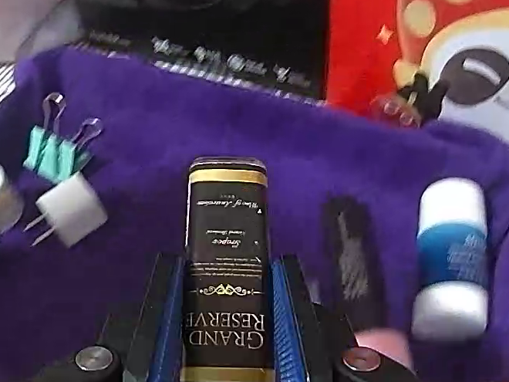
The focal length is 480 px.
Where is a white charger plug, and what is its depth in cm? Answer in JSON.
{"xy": [69, 214], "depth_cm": 24.4}
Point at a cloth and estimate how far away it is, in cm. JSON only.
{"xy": [157, 147], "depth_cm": 30.1}
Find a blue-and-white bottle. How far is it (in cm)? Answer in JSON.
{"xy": [449, 263], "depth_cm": 19.4}
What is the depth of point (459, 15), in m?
0.21
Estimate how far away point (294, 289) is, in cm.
10.0
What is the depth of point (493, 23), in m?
0.20
